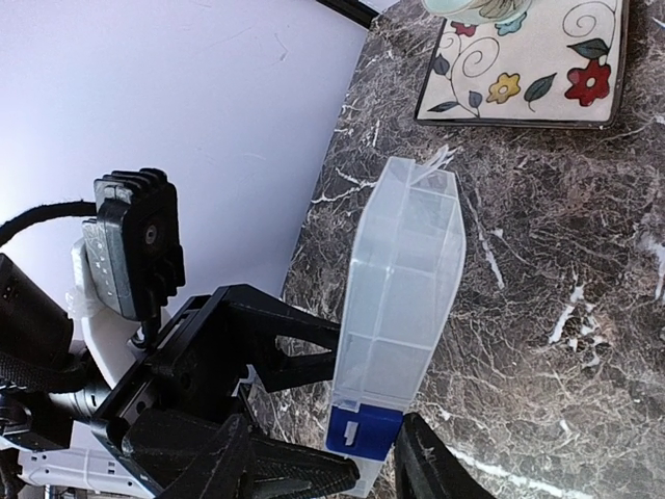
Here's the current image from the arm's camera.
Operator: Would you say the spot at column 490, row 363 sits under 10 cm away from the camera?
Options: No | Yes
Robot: No
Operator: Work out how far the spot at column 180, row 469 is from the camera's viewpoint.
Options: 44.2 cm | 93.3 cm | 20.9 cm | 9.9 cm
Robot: 9.9 cm
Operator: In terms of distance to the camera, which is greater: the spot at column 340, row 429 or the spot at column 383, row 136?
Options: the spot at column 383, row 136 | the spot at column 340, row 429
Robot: the spot at column 383, row 136
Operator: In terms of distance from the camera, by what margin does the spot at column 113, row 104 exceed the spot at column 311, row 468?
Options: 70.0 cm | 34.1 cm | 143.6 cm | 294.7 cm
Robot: 34.1 cm
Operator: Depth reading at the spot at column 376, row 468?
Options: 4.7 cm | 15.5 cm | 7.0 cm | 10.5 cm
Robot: 10.5 cm
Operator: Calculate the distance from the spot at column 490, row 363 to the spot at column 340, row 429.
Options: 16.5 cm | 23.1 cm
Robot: 16.5 cm
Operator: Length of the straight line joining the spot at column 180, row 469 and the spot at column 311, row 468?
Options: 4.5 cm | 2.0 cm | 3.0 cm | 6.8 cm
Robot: 4.5 cm
